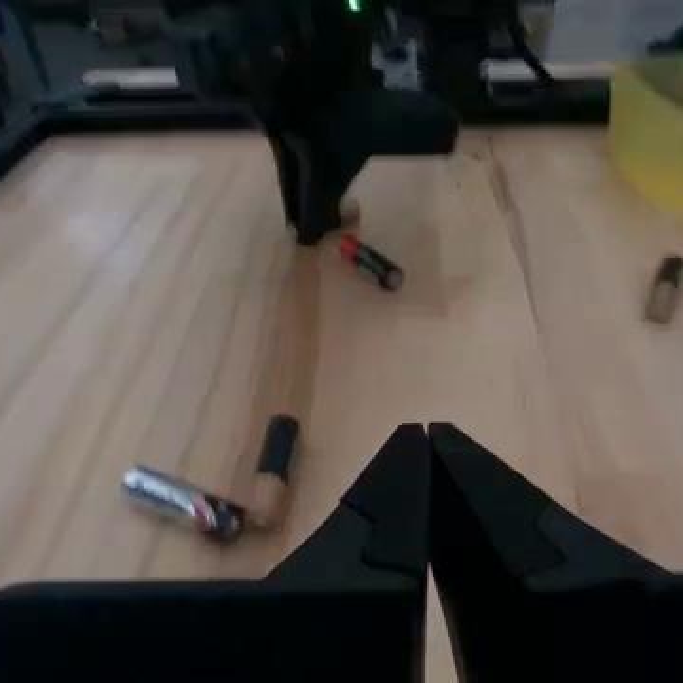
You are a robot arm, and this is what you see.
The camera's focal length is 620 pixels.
Prompt: Between the red-ended battery at x=357, y=253 and the copper-banded battery at x=167, y=496, which sits closer to the tool tip?
Response: copper-banded battery

